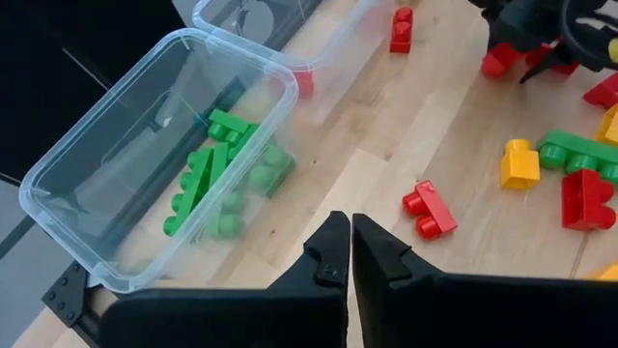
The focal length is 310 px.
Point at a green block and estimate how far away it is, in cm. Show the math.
Location: (574, 153)
Edges: (575, 170), (583, 138)
Span in the image = √((583 − 575)² + (170 − 138)²) = 33 px
Physical span ≈ 3.8 cm
Depth = focal length × physical span ÷ span in the image = 310 × 3.8 ÷ 33 = 35.7 cm
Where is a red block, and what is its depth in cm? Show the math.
Location: (586, 191)
Edges: (589, 170), (589, 229)
Span in the image = 229 − 170 = 59 px
Physical span ≈ 6.6 cm
Depth = focal length × physical span ÷ span in the image = 310 × 6.6 ÷ 59 = 34.7 cm
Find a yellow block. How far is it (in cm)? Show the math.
Location: (519, 172)
Edges: (519, 139), (519, 188)
Span in the image = 188 − 139 = 49 px
Physical span ≈ 5.9 cm
Depth = focal length × physical span ÷ span in the image = 310 × 5.9 ÷ 49 = 37.3 cm
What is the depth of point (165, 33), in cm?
150.7
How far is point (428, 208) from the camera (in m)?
0.363
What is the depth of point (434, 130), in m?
0.429
